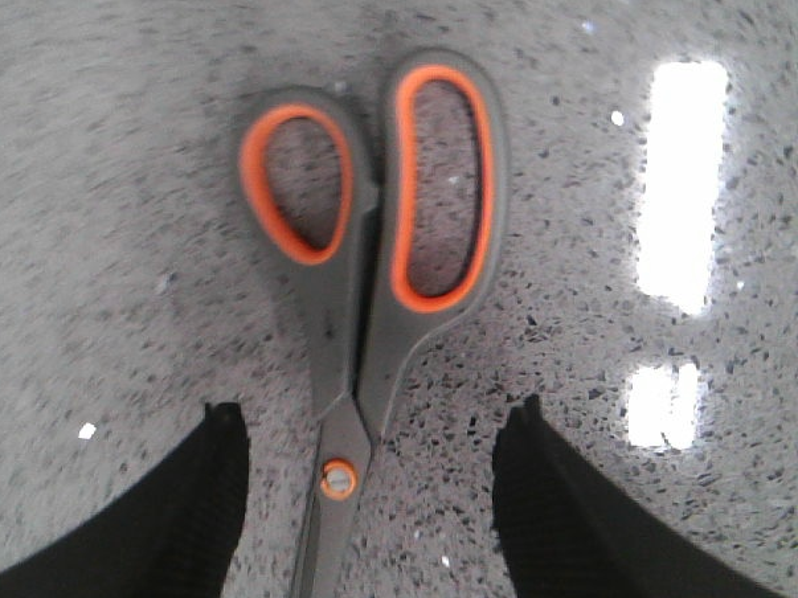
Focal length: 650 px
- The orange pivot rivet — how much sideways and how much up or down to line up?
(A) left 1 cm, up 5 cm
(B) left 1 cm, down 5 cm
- (B)
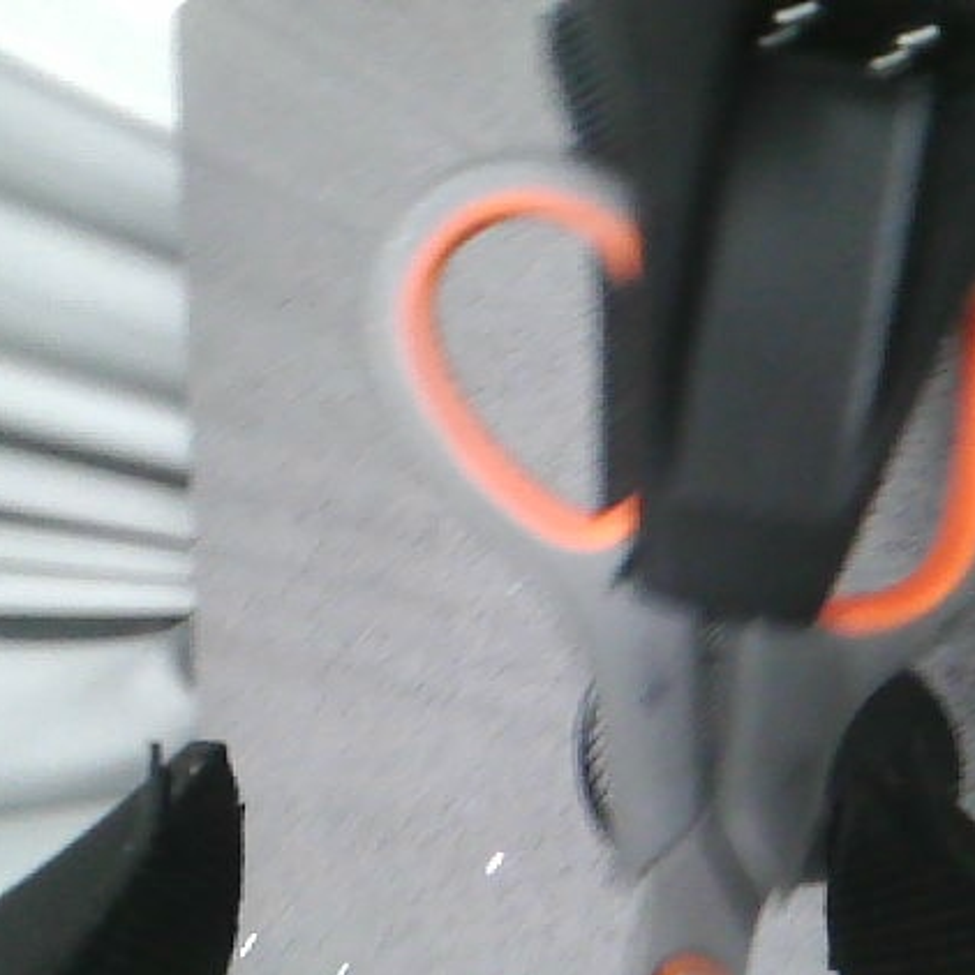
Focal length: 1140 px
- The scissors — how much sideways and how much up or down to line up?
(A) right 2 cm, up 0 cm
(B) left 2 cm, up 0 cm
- (A)
